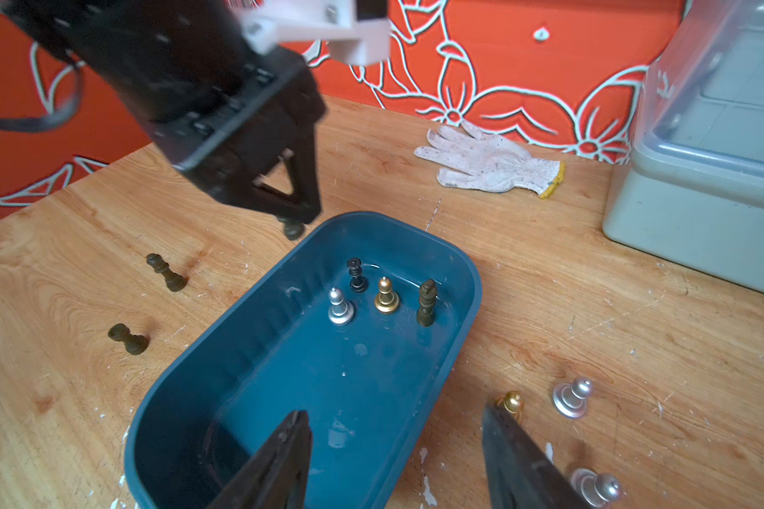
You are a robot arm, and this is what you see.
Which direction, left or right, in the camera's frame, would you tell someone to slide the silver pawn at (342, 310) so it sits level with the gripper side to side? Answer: right
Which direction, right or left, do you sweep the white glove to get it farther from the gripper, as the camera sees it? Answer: right
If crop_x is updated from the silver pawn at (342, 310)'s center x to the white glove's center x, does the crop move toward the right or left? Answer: right
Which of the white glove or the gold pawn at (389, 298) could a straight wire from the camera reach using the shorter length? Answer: the gold pawn
